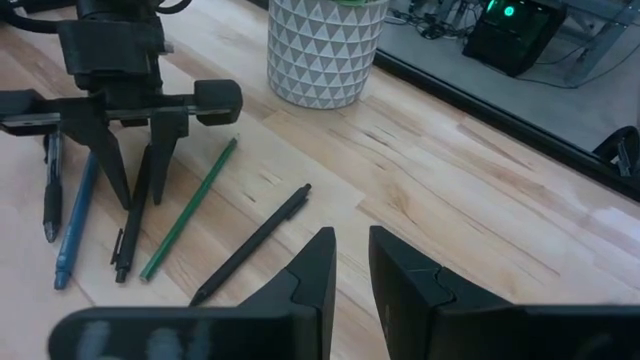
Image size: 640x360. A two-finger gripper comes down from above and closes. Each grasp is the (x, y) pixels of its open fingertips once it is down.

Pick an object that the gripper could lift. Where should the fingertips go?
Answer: [[249, 225], [278, 242]]

